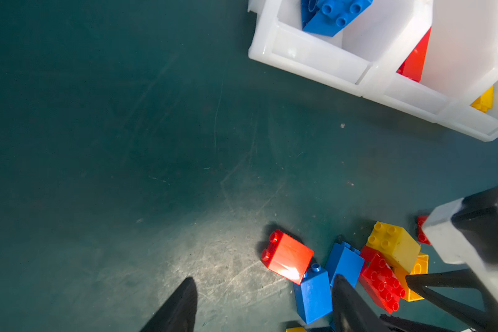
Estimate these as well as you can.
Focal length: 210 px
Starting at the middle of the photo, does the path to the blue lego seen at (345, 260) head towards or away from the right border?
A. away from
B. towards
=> B.
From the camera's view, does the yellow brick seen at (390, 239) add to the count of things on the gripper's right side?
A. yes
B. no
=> A.
